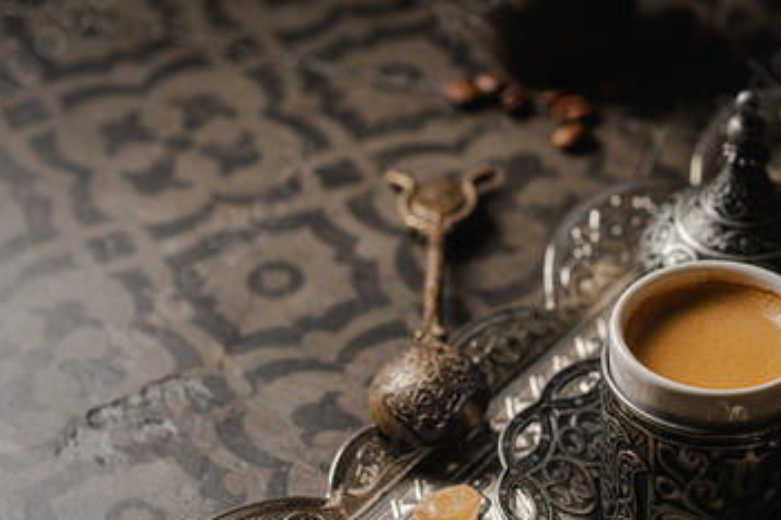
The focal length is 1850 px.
Prompt: How do the white ceramic cup at (699, 398) and pixel (499, 343) compare, which is closer to the camera?
Response: the white ceramic cup at (699, 398)

Prompt: Give me the depth of the metal spoon at (430, 363). Measure in mm.
Response: approximately 559 mm

Prompt: Need the closer of the coffee with crema foam at (717, 334) and pixel (14, 145) to the camera.
Response: the coffee with crema foam at (717, 334)

Prompt: pixel (490, 290) further than 400 mm from cam
Write 1 for yes and 0 for no.
Response: 1

Prompt: Estimate depth: pixel (697, 241). Measure in mm.
Response: approximately 573 mm

